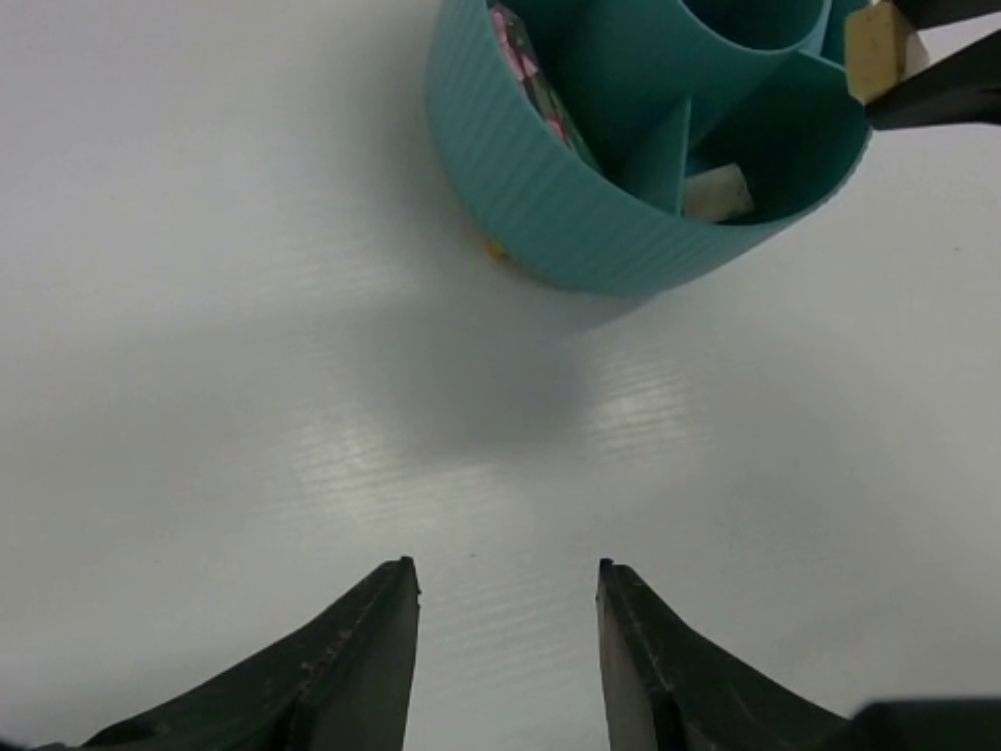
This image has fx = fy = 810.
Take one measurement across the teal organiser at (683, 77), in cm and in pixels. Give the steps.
Real size: about 15.1 cm
Opposite edges: (435, 139), (867, 139)
Size in the image = 867 - 435 = 432 px
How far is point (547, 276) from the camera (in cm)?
30.8
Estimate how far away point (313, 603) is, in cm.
28.4
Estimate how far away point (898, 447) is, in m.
0.386
